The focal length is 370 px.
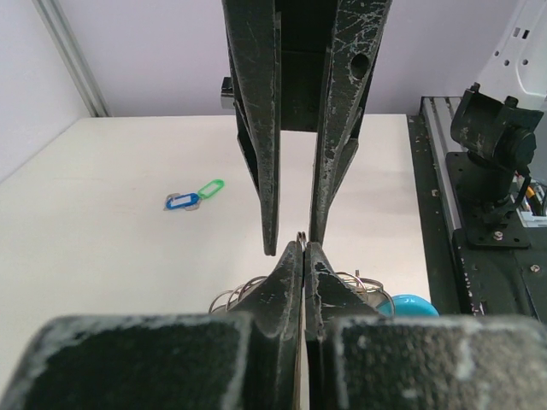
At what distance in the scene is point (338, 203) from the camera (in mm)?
518

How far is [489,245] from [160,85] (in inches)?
28.22

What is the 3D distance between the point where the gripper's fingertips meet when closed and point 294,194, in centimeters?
39.8

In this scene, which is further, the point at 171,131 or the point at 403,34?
the point at 171,131

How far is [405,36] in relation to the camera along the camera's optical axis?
0.65 meters

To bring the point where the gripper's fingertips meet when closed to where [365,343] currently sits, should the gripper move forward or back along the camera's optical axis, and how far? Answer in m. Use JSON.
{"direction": "back", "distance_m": 0.117}

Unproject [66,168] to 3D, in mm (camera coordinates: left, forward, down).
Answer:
(366, 692, -64)

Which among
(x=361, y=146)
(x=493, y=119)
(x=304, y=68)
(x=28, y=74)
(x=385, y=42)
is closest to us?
(x=304, y=68)

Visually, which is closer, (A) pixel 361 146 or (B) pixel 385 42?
(A) pixel 361 146

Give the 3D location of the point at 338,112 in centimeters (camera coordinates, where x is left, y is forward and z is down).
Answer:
(-2.6, 14.4, -3.6)

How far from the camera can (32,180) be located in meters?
0.68

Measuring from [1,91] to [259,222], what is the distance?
0.53 m

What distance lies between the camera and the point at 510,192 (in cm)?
47.5

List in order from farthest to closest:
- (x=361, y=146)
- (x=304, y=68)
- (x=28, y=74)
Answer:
(x=28, y=74) > (x=361, y=146) > (x=304, y=68)

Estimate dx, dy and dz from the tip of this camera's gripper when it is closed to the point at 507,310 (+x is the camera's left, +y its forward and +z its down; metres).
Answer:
(-0.224, 0.200, 0.088)

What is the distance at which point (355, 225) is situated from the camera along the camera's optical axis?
48.0 centimetres

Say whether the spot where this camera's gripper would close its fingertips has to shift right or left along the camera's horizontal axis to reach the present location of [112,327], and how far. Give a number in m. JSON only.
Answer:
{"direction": "left", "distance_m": 0.028}

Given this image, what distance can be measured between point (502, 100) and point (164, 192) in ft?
1.57

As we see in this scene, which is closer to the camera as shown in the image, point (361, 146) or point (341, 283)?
point (341, 283)

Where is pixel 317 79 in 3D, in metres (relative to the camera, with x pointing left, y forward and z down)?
(-0.021, 0.173, -0.059)

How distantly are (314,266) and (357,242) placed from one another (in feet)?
1.16

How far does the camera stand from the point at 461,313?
0.37 m

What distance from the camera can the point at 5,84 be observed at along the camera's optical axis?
688mm

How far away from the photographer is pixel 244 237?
19.44 inches

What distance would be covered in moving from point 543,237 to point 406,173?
0.20 m

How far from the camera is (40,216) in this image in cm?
59.1

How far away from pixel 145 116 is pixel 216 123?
172mm
